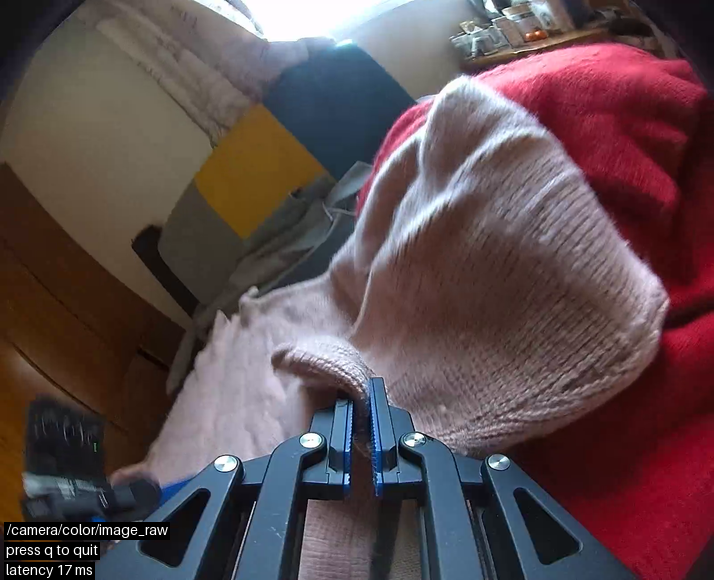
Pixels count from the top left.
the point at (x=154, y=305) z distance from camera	1273 mm
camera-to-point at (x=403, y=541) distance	112 mm
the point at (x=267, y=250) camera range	868 mm
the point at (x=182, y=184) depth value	928 mm
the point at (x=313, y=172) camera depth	821 mm
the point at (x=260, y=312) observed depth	417 mm
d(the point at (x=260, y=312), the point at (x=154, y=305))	1307 mm
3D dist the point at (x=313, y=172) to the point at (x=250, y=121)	315 mm
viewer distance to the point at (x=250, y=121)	744 mm
